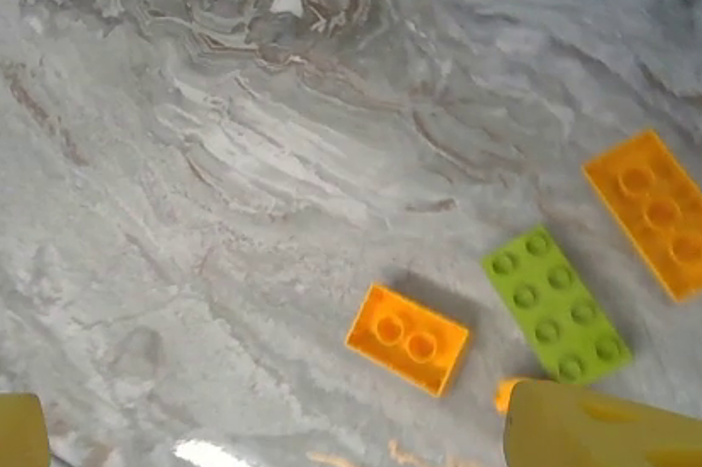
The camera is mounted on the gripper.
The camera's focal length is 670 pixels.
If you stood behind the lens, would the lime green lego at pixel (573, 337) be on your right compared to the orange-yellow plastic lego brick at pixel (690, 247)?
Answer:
No
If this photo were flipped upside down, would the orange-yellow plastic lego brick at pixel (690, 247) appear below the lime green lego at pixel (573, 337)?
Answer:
Yes
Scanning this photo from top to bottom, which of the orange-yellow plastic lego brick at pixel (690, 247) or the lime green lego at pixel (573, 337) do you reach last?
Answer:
The lime green lego
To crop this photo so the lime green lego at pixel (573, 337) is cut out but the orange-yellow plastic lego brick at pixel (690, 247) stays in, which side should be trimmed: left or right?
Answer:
Left
